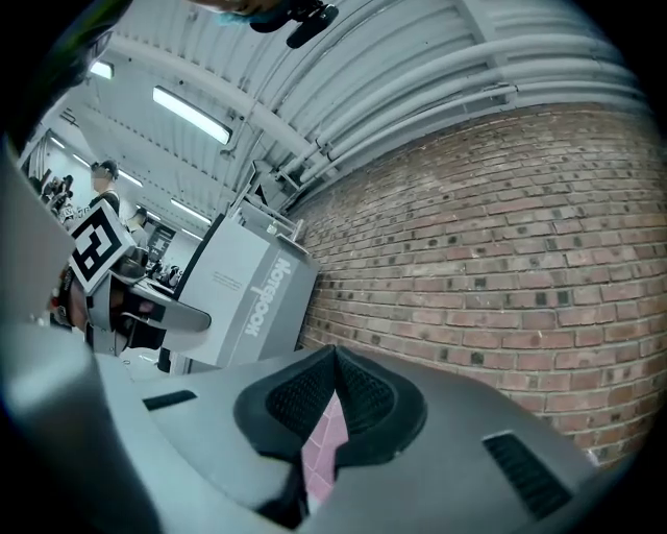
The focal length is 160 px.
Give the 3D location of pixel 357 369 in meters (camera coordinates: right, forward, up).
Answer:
(0.013, 0.079, -0.057)

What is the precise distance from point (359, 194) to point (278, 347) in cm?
113.8

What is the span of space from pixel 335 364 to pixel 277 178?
2.119 m

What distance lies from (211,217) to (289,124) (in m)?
3.028

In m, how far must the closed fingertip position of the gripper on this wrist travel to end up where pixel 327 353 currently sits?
0.011

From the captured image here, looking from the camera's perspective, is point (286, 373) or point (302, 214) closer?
point (286, 373)

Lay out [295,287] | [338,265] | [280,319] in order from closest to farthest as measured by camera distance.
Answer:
1. [280,319]
2. [295,287]
3. [338,265]

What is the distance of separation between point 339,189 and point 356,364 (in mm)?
1542

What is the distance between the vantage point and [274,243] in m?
0.747

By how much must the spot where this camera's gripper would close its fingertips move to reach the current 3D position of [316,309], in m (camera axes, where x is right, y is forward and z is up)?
(-0.106, 0.806, -0.192)

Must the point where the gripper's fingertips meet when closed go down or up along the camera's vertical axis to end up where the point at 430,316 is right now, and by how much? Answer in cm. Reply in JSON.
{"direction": "down", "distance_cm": 11.3}

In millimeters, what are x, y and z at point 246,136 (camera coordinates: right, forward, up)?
(-1123, 1481, 1668)

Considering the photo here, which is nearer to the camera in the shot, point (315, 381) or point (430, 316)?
point (315, 381)

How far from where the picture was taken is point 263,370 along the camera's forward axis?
7.0 cm

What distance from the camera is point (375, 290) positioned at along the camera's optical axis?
684 mm

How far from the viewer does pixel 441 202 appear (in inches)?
23.97

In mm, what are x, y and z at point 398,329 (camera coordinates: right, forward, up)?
(234, 539, -227)

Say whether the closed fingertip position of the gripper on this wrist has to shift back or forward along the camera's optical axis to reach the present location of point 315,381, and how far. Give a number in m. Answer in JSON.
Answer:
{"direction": "back", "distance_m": 0.026}

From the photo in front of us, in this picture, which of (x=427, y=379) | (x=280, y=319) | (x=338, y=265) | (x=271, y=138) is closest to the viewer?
(x=427, y=379)

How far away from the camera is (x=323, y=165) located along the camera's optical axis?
1.336 m

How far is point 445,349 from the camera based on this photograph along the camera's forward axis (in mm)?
399

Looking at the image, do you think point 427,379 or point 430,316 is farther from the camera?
point 430,316

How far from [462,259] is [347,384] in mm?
595

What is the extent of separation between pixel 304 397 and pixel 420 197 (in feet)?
2.913

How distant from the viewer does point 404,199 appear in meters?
0.775

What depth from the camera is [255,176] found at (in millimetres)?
1781

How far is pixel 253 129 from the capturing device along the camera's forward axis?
1402 mm
